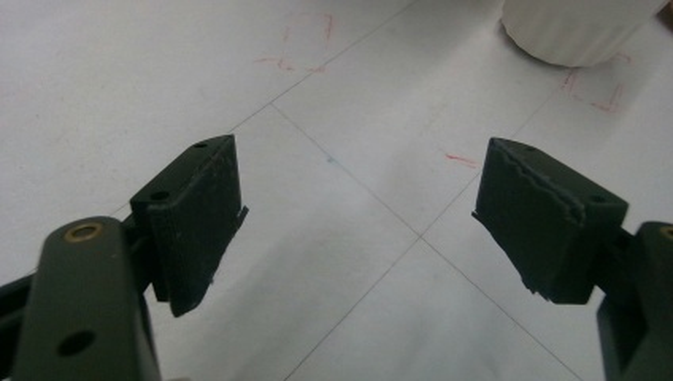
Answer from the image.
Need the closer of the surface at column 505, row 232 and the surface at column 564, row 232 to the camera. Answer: surface at column 564, row 232
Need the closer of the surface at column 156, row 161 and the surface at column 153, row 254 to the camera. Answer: surface at column 153, row 254
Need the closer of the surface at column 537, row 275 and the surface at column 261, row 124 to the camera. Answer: surface at column 537, row 275
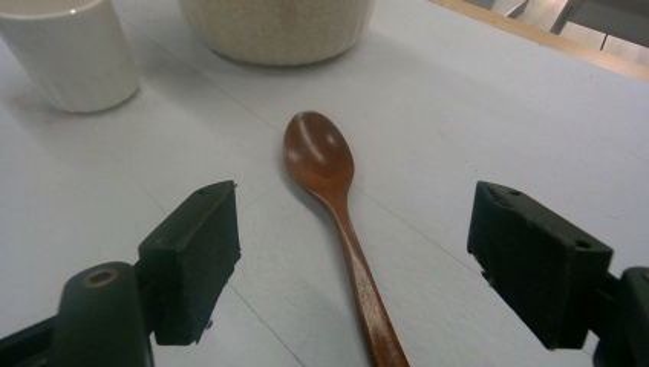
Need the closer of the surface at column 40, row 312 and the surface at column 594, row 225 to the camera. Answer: surface at column 40, row 312
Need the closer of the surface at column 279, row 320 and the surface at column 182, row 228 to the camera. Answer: surface at column 182, row 228
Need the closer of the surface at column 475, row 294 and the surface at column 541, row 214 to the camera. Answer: surface at column 541, row 214
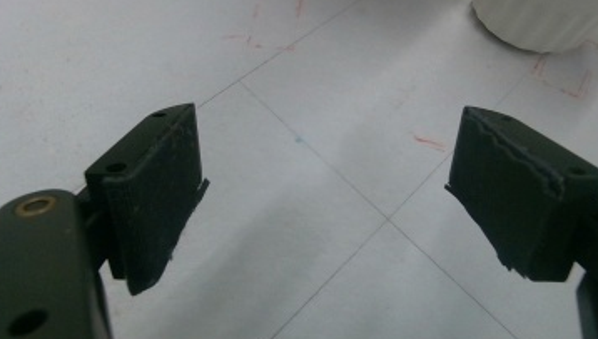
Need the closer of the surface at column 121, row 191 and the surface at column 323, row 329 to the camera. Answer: surface at column 121, row 191
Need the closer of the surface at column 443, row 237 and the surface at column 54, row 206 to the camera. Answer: surface at column 54, row 206
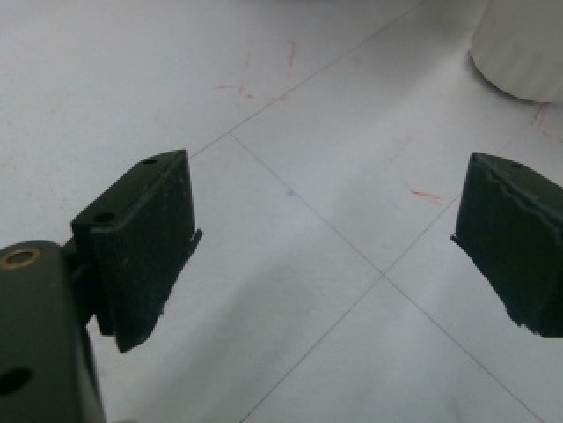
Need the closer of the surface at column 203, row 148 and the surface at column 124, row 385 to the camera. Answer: surface at column 124, row 385
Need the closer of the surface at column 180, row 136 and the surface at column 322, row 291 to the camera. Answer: surface at column 322, row 291
